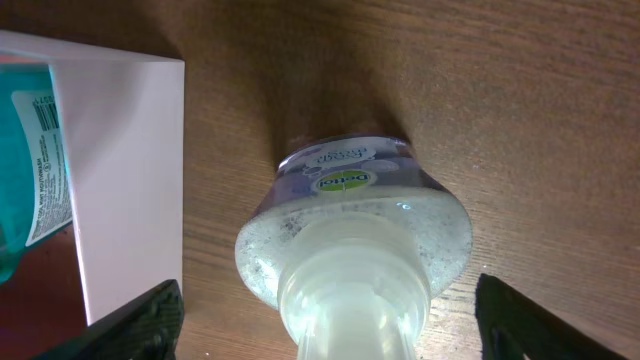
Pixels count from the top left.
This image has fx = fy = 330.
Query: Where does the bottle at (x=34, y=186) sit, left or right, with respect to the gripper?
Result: Left.
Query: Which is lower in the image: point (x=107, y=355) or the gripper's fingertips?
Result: Point (x=107, y=355).
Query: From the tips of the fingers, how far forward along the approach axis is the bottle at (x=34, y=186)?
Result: 2.6 centimeters.
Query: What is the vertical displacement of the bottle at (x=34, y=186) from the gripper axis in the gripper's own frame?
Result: Up: 2.3 centimeters.
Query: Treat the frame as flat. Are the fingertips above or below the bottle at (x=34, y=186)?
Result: Below.
